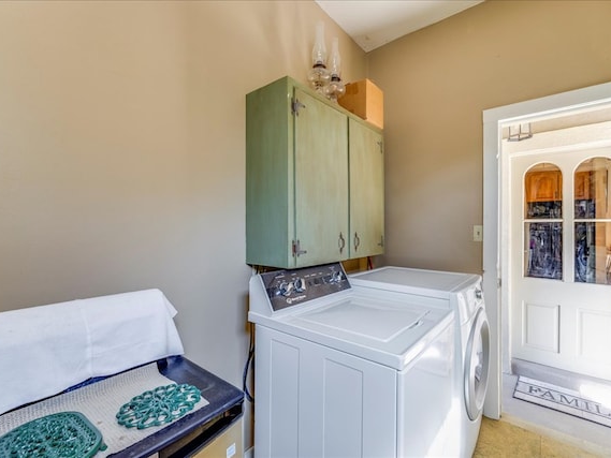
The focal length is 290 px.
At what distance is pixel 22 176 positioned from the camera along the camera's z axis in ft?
3.07

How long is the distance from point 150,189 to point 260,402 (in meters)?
1.11

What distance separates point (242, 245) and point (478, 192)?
1.66m

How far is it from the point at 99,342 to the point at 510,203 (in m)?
3.38

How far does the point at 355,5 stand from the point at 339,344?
2245mm

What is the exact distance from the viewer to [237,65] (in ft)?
5.14

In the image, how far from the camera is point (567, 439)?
1.80 meters

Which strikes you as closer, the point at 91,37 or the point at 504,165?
the point at 91,37

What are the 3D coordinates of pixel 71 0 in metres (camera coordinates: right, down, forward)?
(-0.81, -0.80, 1.03)

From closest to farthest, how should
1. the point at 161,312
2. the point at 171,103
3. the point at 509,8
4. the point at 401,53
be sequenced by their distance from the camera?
the point at 161,312 < the point at 171,103 < the point at 509,8 < the point at 401,53

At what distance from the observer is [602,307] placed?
244 cm

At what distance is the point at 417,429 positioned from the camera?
1008 millimetres

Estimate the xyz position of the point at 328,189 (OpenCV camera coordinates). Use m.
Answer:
(0.13, -0.22, 1.63)

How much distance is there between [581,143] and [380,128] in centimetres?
191

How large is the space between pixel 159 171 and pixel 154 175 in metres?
0.03

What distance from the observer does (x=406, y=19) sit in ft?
7.14

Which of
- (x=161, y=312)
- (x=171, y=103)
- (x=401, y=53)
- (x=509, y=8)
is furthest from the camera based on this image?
(x=401, y=53)

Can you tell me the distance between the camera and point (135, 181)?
1.19 meters

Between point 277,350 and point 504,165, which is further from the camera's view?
point 504,165

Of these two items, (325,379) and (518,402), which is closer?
(325,379)

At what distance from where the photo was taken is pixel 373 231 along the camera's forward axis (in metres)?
2.09

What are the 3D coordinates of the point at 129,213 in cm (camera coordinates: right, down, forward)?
(-70, -6, 117)

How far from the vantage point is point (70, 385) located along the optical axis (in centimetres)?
85
